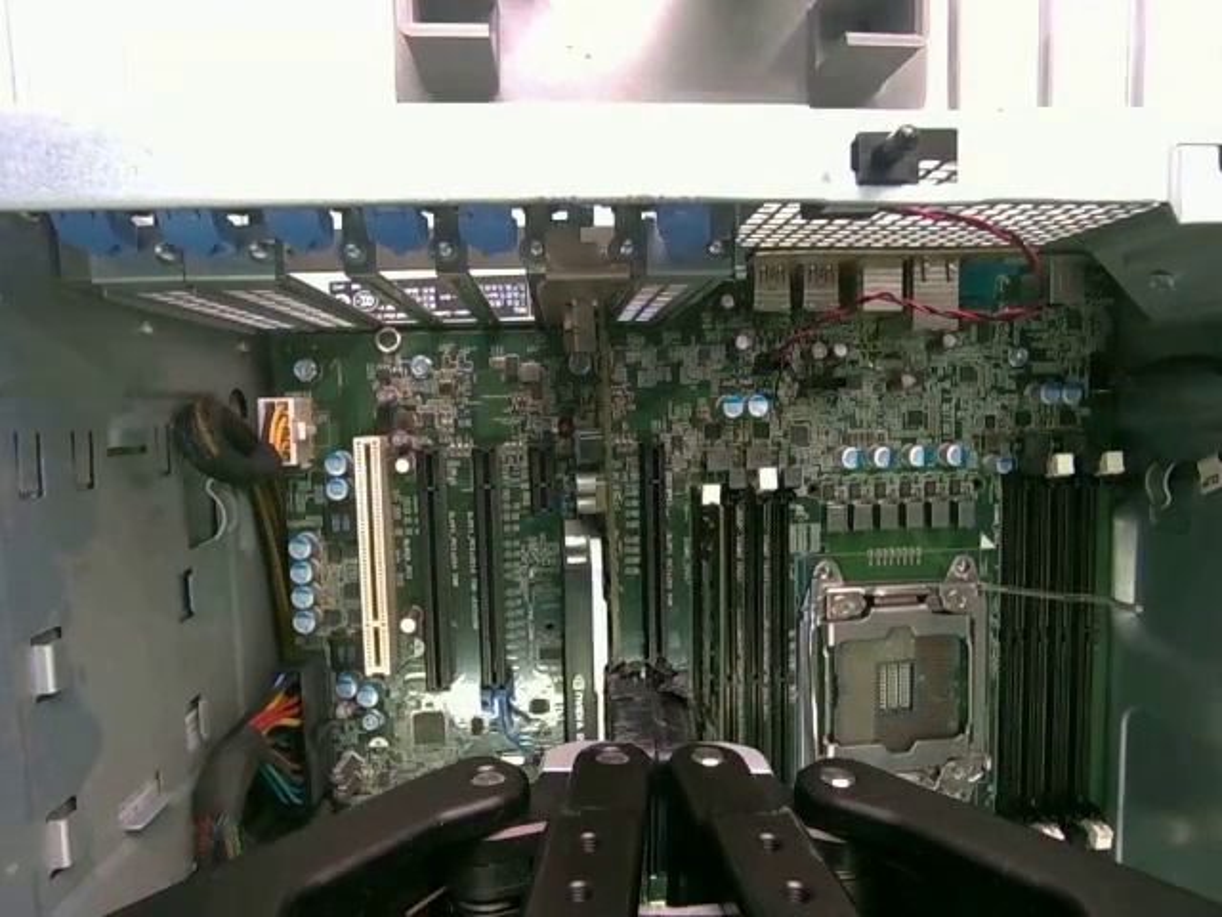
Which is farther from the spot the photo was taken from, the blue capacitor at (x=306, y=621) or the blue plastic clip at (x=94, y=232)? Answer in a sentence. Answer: Seen from the camera, of the blue capacitor at (x=306, y=621) and the blue plastic clip at (x=94, y=232) the further one is the blue capacitor.
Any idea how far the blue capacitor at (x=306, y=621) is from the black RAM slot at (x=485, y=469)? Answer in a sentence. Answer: The distance of the blue capacitor at (x=306, y=621) from the black RAM slot at (x=485, y=469) is about 3.3 in.
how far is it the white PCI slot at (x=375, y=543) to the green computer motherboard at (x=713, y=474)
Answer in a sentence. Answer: The real-world distance between the white PCI slot at (x=375, y=543) and the green computer motherboard at (x=713, y=474) is approximately 5.0 in.
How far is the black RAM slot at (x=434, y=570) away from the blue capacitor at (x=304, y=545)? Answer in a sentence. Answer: The 3D distance between the black RAM slot at (x=434, y=570) and the blue capacitor at (x=304, y=545) comes to 1.8 in.
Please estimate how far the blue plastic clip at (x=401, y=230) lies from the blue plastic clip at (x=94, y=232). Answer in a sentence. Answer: From the blue plastic clip at (x=401, y=230) to the blue plastic clip at (x=94, y=232) it is 2.5 in.
